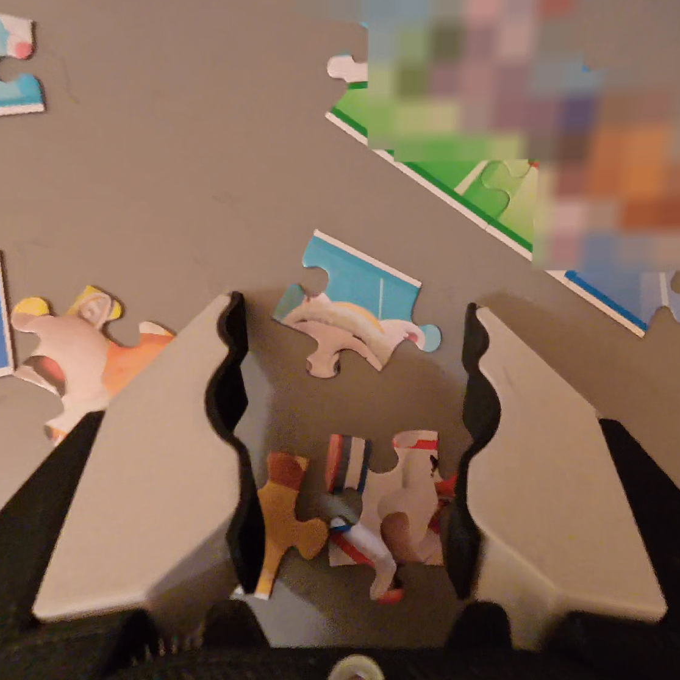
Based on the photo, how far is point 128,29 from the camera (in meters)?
0.170

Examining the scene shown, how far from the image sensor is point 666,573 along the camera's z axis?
0.062 m

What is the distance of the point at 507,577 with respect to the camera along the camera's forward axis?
0.066 m

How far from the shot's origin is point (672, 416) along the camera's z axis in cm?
15.6

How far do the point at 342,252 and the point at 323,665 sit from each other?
0.412ft

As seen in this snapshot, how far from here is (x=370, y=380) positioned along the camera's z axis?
152mm

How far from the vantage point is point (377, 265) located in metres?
0.160

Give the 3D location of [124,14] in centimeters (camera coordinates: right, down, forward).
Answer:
(-7.1, -10.8, 17.1)

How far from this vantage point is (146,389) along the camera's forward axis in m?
0.099

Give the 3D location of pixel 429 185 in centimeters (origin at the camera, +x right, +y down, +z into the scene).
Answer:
(3.1, -5.2, 16.7)

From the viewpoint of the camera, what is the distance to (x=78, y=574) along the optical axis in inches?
2.59

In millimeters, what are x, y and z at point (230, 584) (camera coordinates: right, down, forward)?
(-16, 35, 71)

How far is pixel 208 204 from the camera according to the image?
0.160m
